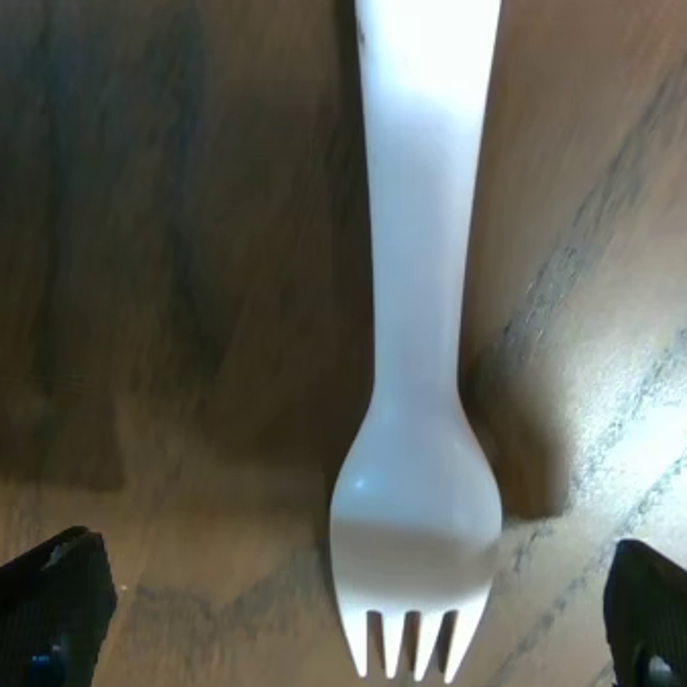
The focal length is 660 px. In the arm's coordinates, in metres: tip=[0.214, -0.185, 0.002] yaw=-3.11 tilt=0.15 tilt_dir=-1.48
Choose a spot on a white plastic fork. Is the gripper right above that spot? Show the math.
White plastic fork: pixel (414, 333)
Going straight down, the gripper lands at: (348, 568)
Gap right in the picture ≈ 0.009 m
Gap up in the picture ≈ 0.036 m
Picture right, in the arm's axes = (cos(yaw), sin(yaw)) = (cos(-3.11), sin(-3.11)) = (-1.000, -0.032)
Picture up, in the arm's axes = (-sin(yaw), cos(yaw)) = (0.032, -1.000)
Move = gap right · picture right + gap up · picture up = 0.009 · (-1.000, -0.032) + 0.036 · (0.032, -1.000) = (-0.008, -0.036) m
New position = tip + move = (0.214, -0.185) + (-0.008, -0.036) = (0.206, -0.221) m
Length of the move = √((-0.008)² + (-0.036)²) = 0.037 m
Lined up (within 0.02 m)? 0.037 ≥ 0.02, so no
